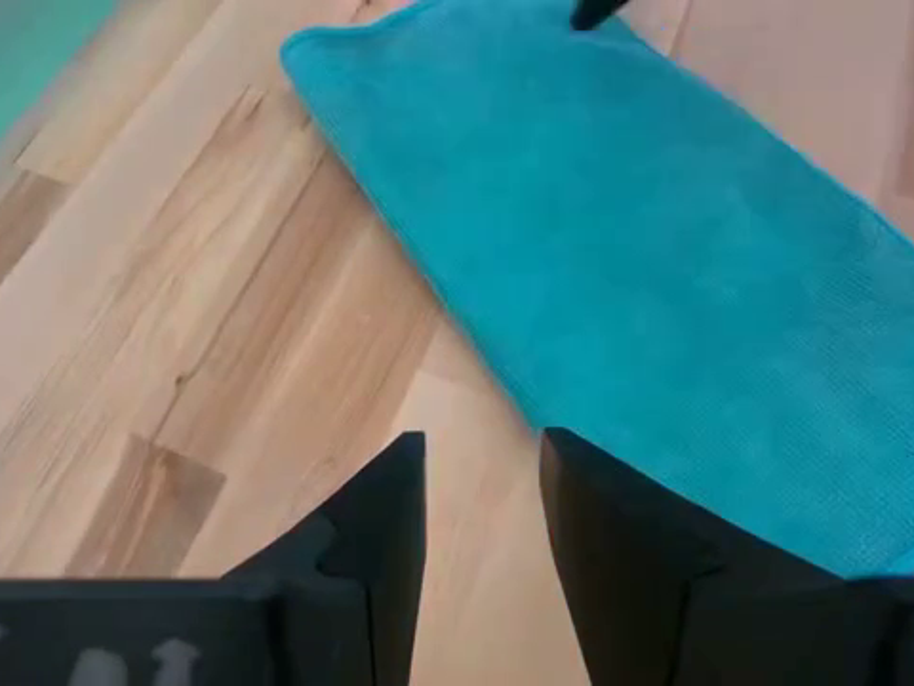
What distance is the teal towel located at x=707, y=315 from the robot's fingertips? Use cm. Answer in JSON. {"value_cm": 13.7}
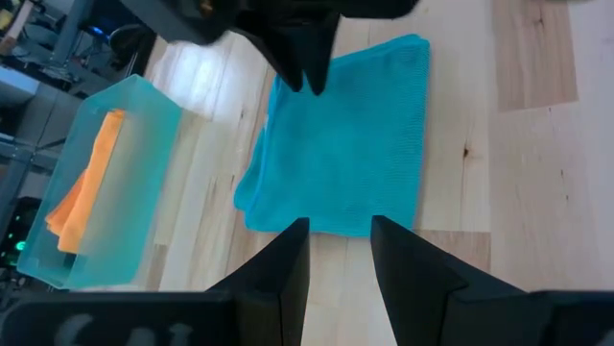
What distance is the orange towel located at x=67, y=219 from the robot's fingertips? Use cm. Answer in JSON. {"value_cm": 44.7}
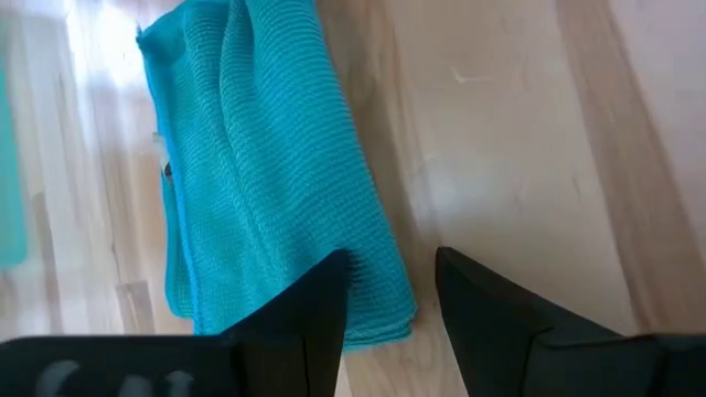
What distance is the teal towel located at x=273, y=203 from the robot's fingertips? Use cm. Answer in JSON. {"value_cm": 4.3}
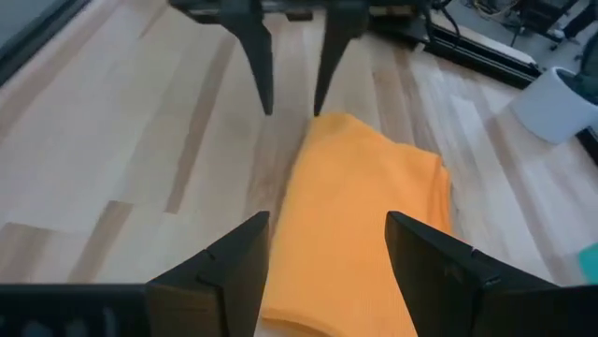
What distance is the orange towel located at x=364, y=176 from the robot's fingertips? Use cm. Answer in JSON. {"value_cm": 18.3}
